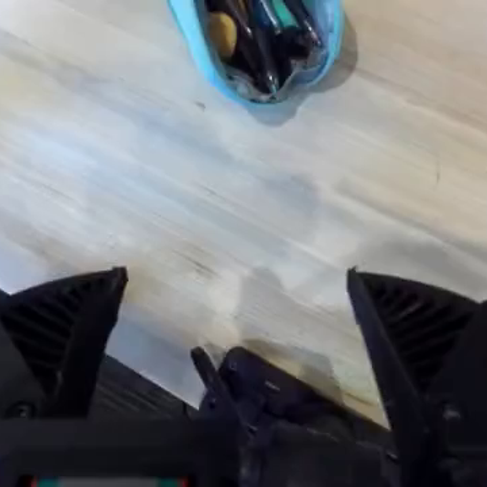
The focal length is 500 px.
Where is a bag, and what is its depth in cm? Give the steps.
Location: (214, 61)
Edge pixels: (194, 60), (336, 60)
Size in the image = 336 - 194 = 142 px
True size ≈ 10.1 cm
Distance from the camera = focal length × true size / size in the image = 500 × 10.1 / 142 = 35.6 cm
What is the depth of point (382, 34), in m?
0.393
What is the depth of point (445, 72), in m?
0.384
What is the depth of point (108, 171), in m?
0.447
